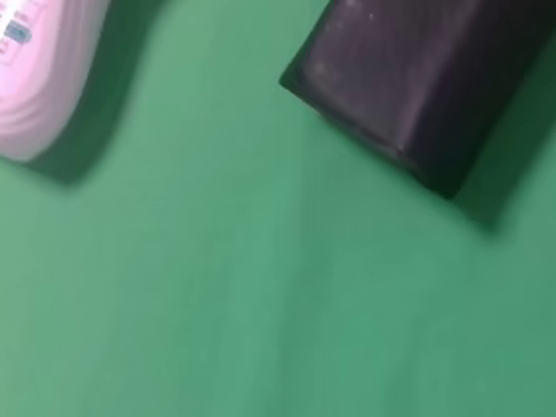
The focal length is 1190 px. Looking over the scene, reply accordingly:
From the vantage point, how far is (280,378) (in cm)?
40.0

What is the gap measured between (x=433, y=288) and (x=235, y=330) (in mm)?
69

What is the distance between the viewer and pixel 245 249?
416mm

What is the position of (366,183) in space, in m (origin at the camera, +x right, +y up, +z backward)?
(0.030, 0.009, -0.412)

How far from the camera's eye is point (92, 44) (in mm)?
433

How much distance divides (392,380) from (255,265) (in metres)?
0.06

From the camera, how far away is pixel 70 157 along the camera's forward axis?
0.44 m

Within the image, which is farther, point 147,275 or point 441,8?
point 147,275

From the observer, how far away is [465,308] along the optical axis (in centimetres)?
39.1

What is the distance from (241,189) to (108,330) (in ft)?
0.22

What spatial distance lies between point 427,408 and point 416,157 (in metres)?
0.08

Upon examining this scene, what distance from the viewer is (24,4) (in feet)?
1.38

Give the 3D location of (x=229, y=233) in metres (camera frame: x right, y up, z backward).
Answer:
(-0.017, -0.009, -0.419)

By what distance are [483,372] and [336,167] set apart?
0.09 meters

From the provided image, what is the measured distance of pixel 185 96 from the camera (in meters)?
0.44

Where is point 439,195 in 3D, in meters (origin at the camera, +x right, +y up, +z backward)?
(0.054, 0.005, -0.403)

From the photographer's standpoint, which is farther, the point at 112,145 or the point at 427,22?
the point at 112,145

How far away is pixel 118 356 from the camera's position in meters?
0.42

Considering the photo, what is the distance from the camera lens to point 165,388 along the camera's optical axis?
40.9 cm

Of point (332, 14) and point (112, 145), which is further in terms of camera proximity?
point (112, 145)

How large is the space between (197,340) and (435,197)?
0.10m
